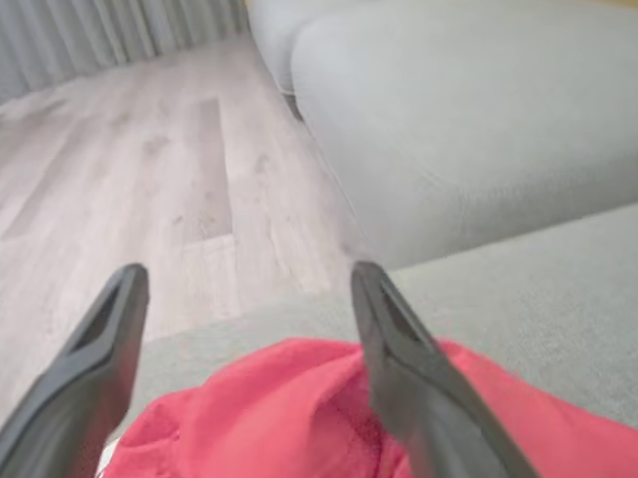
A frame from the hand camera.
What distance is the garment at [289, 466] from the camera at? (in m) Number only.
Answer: 0.182
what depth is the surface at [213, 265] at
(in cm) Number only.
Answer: 114.2
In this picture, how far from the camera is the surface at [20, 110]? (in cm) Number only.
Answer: 287.9
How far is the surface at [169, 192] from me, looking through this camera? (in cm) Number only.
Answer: 151.2
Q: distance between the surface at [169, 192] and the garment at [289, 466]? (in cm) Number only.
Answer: 141.8
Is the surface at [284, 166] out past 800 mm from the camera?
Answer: Yes.
